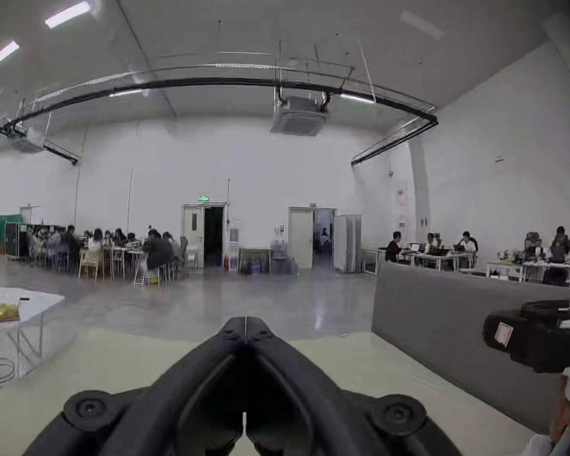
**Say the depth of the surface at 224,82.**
I'd estimate 315.2 centimetres.

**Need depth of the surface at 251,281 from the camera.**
Looks like 560.1 centimetres.

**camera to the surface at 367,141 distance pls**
The depth is 847.4 centimetres.

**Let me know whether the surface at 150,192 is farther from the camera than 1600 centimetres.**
no

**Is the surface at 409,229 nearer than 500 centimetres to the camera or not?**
no

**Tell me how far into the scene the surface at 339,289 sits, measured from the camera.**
Depth: 493.5 centimetres.

